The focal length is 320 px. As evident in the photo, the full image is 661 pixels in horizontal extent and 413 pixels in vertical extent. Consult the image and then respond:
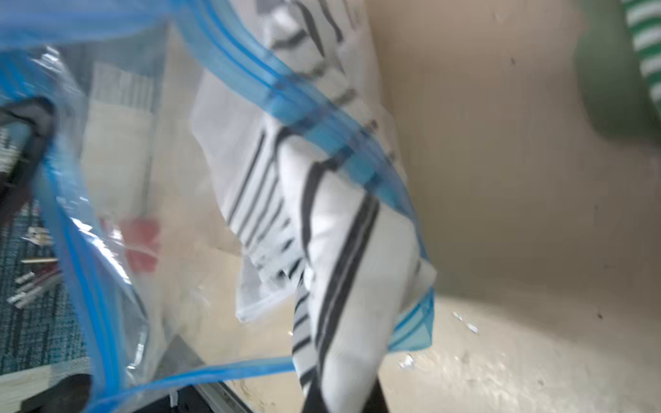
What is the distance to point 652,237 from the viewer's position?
0.13 metres

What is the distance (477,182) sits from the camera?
184 mm

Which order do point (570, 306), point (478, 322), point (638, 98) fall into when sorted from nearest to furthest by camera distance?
point (638, 98), point (570, 306), point (478, 322)

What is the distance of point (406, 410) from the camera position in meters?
0.21

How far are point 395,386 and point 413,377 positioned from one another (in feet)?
0.05

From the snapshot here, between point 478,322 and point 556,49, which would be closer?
point 556,49

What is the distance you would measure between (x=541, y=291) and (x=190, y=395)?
1.404 ft

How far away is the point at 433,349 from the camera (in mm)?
202

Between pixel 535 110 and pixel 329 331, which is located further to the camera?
pixel 535 110

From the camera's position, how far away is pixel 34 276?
601 mm

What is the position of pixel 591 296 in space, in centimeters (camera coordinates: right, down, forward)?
(12.0, 3.8, 14.7)

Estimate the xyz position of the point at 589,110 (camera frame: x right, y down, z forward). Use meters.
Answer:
(0.124, -0.043, 0.145)

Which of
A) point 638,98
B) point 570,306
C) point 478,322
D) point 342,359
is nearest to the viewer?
point 342,359

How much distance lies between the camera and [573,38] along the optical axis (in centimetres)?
14.9

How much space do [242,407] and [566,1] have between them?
41.1 centimetres

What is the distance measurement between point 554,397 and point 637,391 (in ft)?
0.11

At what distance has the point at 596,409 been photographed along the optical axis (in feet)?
0.48

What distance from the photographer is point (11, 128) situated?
20.1cm

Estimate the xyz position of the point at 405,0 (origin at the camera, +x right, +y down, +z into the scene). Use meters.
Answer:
(0.056, -0.142, 0.223)

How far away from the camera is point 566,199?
0.15m

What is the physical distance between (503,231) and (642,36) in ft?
0.33

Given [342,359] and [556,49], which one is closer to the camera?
[342,359]

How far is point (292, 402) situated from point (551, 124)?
0.923ft
